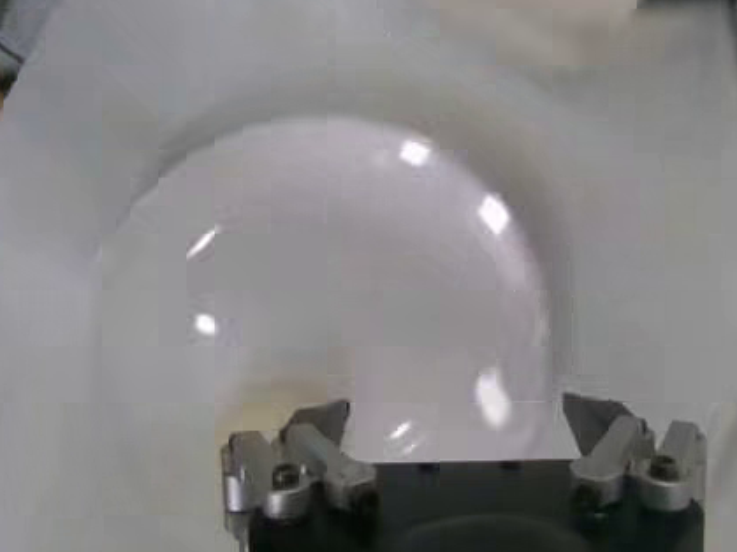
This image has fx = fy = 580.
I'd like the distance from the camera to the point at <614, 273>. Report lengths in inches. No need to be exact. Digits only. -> 18
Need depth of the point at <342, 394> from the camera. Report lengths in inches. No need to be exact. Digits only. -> 17
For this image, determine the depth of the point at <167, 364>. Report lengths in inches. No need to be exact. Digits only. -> 17
